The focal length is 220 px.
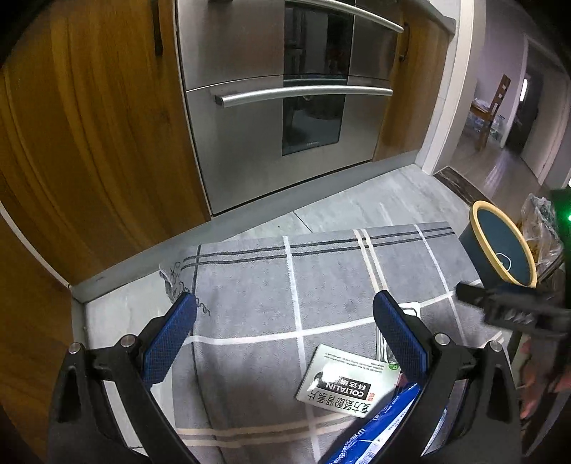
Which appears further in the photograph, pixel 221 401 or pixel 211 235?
pixel 211 235

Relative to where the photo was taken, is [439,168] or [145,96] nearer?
[145,96]

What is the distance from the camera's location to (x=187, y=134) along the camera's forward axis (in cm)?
35.3

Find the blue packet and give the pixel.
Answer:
(385, 421)

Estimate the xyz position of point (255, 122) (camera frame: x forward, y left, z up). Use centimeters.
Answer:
(41.2, 5.6, 23.1)

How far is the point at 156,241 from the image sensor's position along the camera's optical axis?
47.6cm

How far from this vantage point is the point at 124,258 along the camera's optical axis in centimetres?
44.2

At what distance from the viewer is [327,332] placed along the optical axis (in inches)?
9.60

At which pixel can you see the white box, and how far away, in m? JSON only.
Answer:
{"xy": [348, 382], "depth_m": 0.188}

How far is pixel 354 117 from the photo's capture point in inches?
21.12

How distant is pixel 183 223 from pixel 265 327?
0.35 m

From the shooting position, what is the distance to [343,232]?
1.122ft

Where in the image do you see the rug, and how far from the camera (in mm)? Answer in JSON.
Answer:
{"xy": [321, 271], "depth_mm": 299}

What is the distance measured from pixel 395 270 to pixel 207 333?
0.28m

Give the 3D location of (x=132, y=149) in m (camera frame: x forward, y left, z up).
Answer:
(0.304, 0.268, 0.152)

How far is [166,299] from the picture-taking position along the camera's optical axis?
1.619ft

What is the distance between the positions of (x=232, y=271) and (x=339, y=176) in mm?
543

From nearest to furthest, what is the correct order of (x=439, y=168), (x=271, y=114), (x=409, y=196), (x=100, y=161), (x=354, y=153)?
(x=100, y=161) < (x=271, y=114) < (x=354, y=153) < (x=409, y=196) < (x=439, y=168)

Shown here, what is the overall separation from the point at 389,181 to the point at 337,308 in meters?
0.75

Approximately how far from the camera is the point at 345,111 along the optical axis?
508mm
